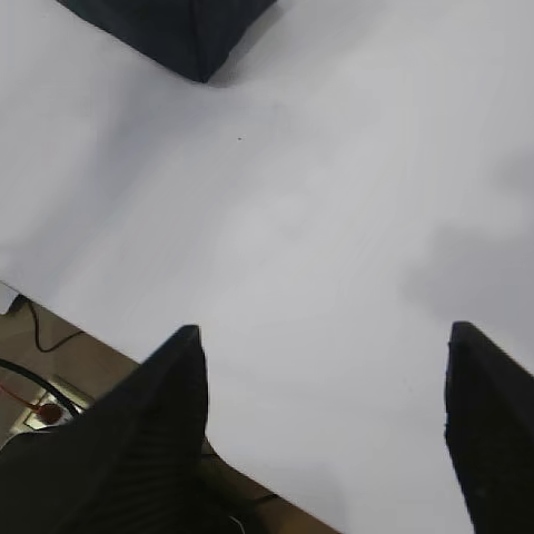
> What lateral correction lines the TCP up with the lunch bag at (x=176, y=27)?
4.2 in left
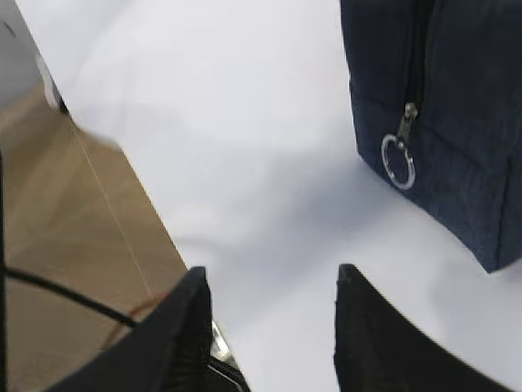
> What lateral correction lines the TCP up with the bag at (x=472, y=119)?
3.5 in right
